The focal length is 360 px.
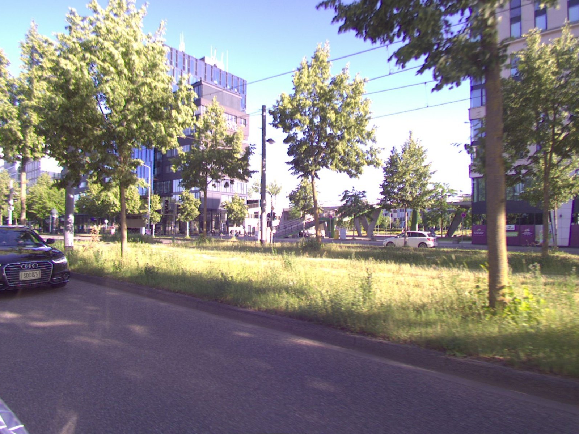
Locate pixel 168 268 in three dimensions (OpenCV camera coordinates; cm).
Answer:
(-310, 129, 910)

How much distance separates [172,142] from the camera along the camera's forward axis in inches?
402

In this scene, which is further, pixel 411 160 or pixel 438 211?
pixel 438 211

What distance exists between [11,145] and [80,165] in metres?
7.54

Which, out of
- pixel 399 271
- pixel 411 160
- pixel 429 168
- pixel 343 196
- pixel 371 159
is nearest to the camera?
pixel 399 271

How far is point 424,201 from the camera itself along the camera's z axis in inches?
1136

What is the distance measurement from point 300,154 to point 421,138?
36.2ft

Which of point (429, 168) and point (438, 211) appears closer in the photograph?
point (429, 168)

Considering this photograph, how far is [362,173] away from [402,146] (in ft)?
29.8

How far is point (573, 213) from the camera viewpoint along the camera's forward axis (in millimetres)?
33132

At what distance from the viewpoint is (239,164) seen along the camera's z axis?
2315 cm

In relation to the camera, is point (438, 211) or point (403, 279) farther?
point (438, 211)

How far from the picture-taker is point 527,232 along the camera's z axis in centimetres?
3513

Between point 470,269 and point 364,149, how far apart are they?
11128 millimetres

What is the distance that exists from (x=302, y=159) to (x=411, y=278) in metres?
12.7

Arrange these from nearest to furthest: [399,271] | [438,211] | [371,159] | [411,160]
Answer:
[399,271] → [371,159] → [411,160] → [438,211]

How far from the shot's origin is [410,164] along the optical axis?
91.8 feet

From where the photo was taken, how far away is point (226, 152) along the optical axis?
2407 centimetres

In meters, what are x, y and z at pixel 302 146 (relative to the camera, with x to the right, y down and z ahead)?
(0.79, -4.27, 22.53)

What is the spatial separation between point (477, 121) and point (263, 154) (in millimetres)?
18072

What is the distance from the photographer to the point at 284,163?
863 inches

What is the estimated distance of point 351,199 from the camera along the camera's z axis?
48620 millimetres

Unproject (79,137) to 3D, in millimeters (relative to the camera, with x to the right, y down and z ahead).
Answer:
(-5584, -2048, 9371)
